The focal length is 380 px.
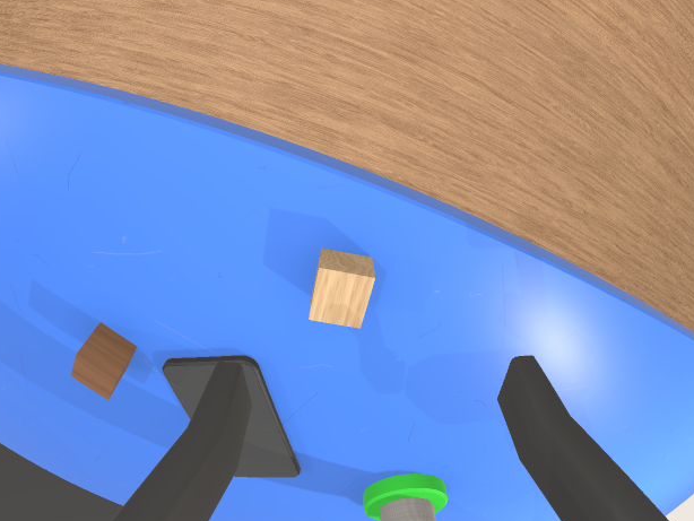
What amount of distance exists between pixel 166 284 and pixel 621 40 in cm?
146.3

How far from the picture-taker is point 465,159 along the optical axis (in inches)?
43.82

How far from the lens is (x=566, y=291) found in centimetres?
22.9

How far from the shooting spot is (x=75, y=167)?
184mm

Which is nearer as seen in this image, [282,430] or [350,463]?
[282,430]

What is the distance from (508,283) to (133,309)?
0.831 ft

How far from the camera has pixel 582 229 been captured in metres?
1.22

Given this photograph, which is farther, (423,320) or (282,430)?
(282,430)

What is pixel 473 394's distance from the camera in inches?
10.78

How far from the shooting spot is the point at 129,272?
21.9cm

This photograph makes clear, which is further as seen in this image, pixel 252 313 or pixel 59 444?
pixel 59 444

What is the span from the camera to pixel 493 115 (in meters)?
1.04

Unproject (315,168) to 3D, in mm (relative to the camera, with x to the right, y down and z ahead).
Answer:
(-16, -48, 191)

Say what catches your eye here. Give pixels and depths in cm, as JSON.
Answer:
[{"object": "block", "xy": [341, 288], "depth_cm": 19.8}, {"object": "phone", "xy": [265, 419], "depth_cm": 27.3}]

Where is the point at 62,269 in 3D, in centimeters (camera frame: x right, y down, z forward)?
(-20.6, 0.6, 21.8)

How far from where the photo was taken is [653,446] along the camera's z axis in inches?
14.17

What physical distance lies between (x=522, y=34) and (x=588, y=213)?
68.4 centimetres

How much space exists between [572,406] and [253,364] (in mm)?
287
